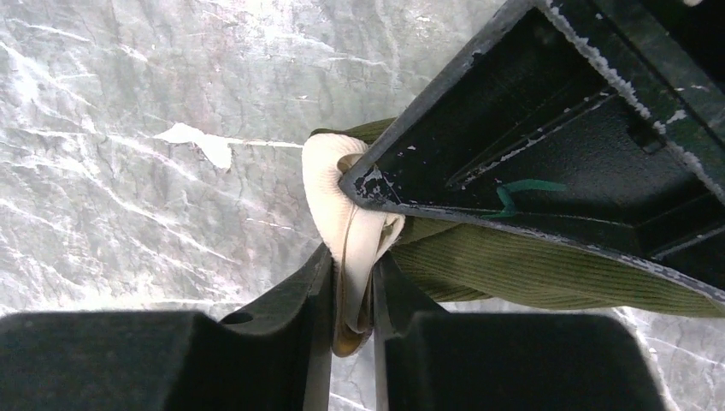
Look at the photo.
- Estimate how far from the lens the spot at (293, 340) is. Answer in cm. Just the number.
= 6.3
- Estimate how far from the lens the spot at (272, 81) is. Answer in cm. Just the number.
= 14.4
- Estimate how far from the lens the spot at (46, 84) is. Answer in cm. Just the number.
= 15.1
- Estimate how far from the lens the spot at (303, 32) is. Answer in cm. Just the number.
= 13.8
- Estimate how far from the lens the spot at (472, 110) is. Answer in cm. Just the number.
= 8.9
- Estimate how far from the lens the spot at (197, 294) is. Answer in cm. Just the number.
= 17.8
